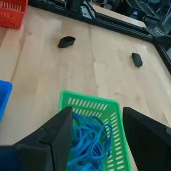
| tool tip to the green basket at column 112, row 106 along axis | 161 mm |
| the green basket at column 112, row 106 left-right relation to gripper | right |
